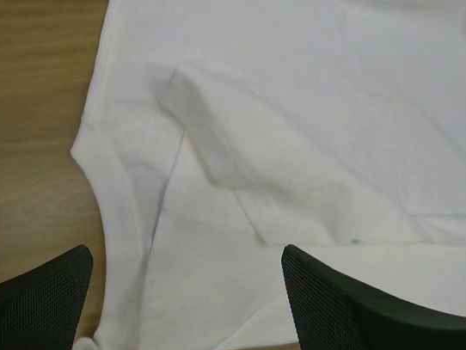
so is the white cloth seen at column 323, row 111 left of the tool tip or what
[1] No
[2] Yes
1

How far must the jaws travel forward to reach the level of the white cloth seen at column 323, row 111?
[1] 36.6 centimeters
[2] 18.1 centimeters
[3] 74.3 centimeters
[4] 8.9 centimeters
2

